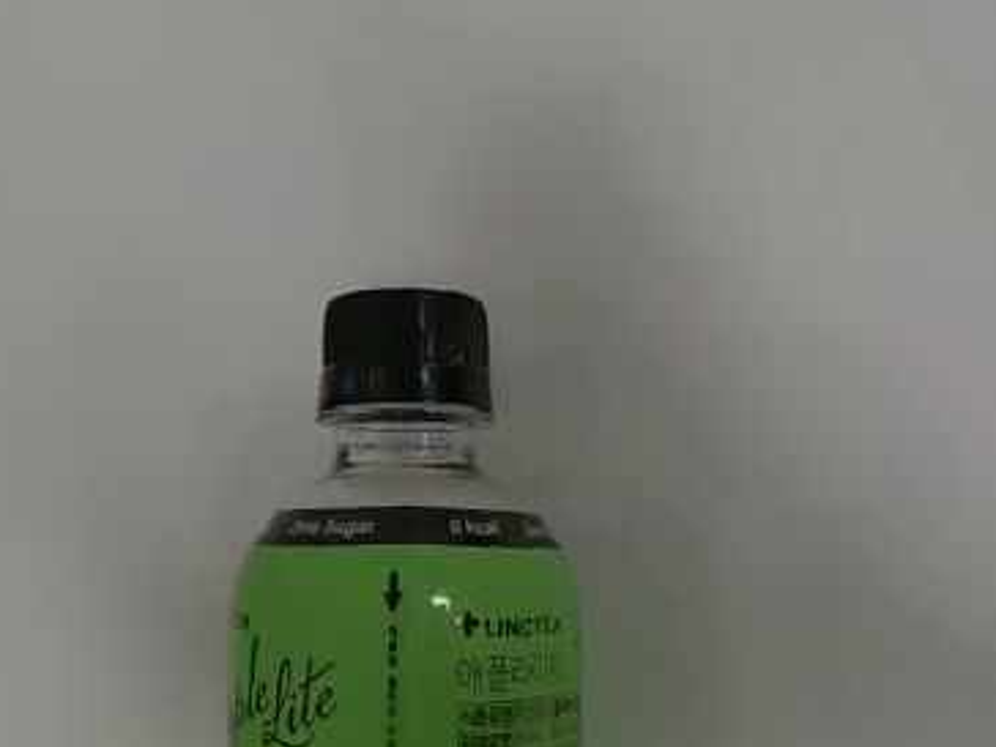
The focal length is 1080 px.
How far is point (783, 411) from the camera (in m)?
0.210
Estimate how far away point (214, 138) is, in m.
0.247
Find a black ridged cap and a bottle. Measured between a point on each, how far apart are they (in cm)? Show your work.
Black ridged cap: pixel (365, 348), depth ≈ 18.6 cm
Bottle: pixel (406, 696), depth ≈ 16.6 cm
Offset in the image plane ≈ 5.7 cm
Depth offset = 18.6 - 16.6 = 2.0 cm
Distance = sqrt(offset in the image plane^2 + depth offset^2) = sqrt(5.7^2 + 2.0^2) = 6.0 cm
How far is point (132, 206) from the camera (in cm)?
25.3
